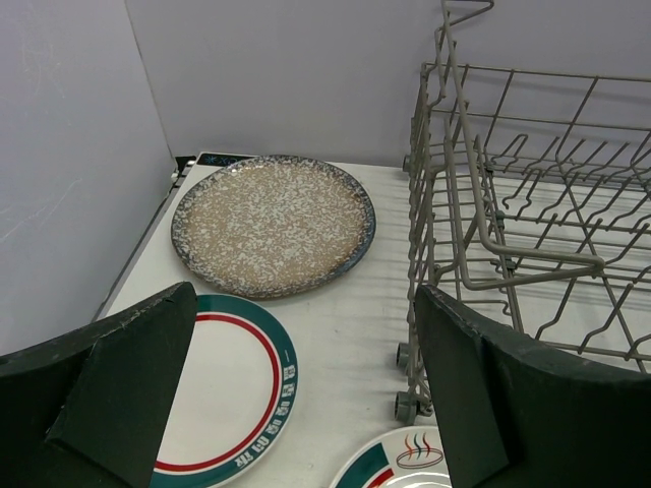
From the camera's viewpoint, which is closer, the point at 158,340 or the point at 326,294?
the point at 158,340

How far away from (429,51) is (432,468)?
494 millimetres

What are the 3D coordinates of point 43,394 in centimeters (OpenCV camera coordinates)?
(-4.8, 2.6, 6.9)

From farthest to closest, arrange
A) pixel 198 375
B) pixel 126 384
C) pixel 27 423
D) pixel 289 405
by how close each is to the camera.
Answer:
pixel 198 375 > pixel 289 405 > pixel 126 384 > pixel 27 423

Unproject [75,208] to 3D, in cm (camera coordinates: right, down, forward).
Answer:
(-27.5, -4.4, 45.0)

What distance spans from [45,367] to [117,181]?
520 mm

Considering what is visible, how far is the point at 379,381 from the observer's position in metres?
0.40

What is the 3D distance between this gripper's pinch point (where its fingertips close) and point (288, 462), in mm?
266

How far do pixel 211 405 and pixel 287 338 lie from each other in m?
0.10

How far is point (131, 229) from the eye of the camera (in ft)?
1.87

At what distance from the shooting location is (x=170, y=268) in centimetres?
50.4

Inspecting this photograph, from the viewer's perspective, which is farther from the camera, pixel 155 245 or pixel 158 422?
pixel 155 245

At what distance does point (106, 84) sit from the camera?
0.49 metres

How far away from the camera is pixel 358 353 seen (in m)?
0.42

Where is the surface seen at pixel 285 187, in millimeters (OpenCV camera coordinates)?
(-49, -91, 606)

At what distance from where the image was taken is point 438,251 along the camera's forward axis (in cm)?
51.5

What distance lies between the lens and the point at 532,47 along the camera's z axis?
512mm

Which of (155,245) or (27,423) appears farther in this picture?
(155,245)

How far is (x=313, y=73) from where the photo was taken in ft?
1.87

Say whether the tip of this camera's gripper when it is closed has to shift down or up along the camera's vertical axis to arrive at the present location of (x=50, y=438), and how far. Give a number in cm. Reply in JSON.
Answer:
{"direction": "down", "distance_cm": 1.7}

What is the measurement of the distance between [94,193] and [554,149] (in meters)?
0.65

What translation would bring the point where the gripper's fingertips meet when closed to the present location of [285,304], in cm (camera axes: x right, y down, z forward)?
(-3.2, 4.9, 31.7)

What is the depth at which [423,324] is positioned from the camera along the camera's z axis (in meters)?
0.14

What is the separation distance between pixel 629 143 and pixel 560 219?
16.2cm

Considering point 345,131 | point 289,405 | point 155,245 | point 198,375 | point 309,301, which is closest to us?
point 289,405

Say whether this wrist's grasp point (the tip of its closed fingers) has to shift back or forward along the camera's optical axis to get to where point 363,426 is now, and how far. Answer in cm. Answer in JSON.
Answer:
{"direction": "forward", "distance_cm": 22.3}

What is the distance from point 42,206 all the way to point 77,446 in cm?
40.5
